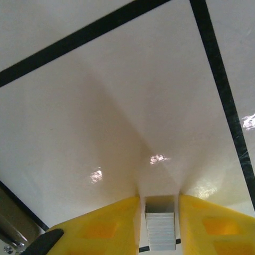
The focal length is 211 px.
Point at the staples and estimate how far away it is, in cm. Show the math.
Position in the image: (160, 231)
Edges: (146, 223), (175, 223)
Size in the image = 175 - 146 = 29 px
Actual size ≈ 1.3 cm
Depth = focal length × actual size / size in the image = 211 × 1.3 / 29 = 9.5 cm
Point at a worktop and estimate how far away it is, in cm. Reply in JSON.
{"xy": [144, 106], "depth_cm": 7.1}
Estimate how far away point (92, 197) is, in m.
0.093
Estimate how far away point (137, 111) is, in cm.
7.2
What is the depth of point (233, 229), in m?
0.068
